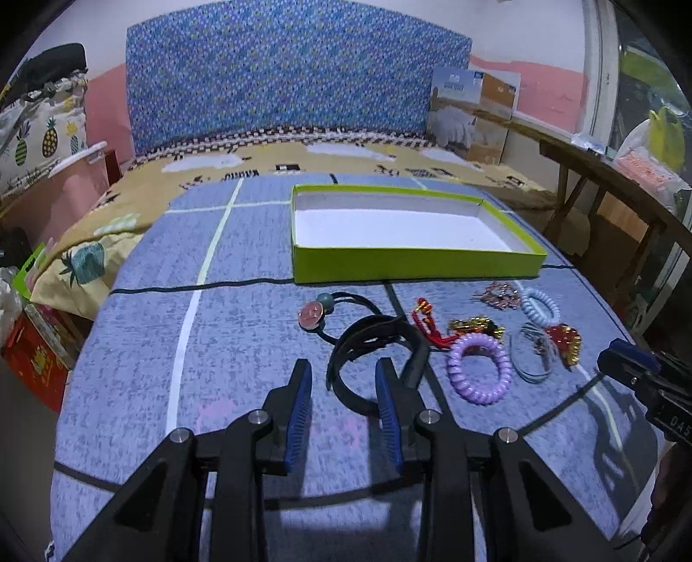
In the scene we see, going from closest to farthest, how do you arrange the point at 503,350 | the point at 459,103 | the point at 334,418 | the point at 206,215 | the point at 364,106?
the point at 334,418, the point at 503,350, the point at 206,215, the point at 459,103, the point at 364,106

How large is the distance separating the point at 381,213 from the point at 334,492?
304 mm

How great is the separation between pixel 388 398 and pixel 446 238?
10.00 inches

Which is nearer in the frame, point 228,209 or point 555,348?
point 555,348

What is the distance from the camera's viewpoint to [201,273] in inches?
8.37

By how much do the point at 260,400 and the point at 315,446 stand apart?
4.1 centimetres

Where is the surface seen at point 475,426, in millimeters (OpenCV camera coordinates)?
(79, 76, 129)

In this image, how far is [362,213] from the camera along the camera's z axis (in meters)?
0.321

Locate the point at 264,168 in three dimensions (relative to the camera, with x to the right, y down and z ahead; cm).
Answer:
(-22.7, -37.4, 68.4)

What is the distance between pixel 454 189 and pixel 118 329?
547 millimetres

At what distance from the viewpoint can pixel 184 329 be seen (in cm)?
16.5

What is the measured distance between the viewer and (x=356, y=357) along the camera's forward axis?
16.5 cm

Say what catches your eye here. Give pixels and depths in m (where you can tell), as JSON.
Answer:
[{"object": "purple coil ring", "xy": [479, 368]}, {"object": "black band", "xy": [414, 346]}, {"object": "pale blue coil ring", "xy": [539, 306]}, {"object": "blue patterned headboard", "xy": [299, 82], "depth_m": 1.012}, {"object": "red cord charm", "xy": [426, 322]}, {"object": "empty green box", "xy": [414, 263], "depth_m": 0.216}]

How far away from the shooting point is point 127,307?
17.0 cm

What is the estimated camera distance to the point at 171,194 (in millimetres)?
513

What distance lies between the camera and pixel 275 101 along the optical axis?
105.5 cm

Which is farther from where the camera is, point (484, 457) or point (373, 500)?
point (373, 500)

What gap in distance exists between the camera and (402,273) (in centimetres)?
22.1
